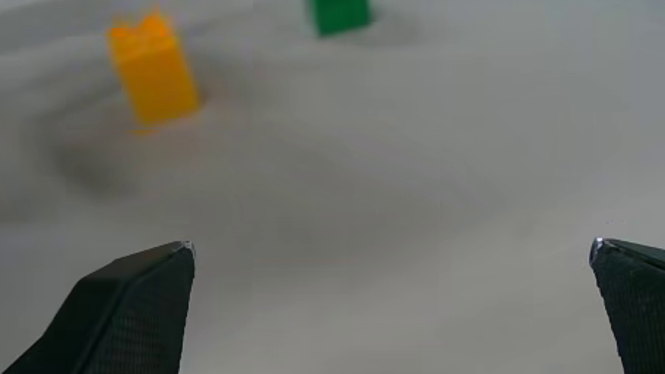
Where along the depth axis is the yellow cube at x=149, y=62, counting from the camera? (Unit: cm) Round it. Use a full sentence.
The yellow cube at x=149, y=62 appears at a camera distance of 25 cm.
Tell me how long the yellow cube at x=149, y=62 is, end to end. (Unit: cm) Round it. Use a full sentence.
The longest measurement of the yellow cube at x=149, y=62 is around 4 cm.
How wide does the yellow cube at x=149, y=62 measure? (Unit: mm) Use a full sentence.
The yellow cube at x=149, y=62 is roughly 28 mm across.
